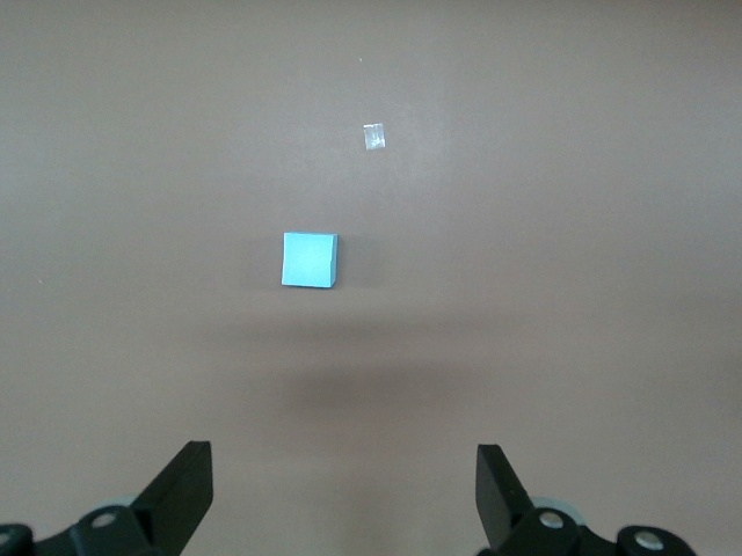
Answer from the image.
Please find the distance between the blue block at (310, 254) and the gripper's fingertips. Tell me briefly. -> That's about 0.390 meters.
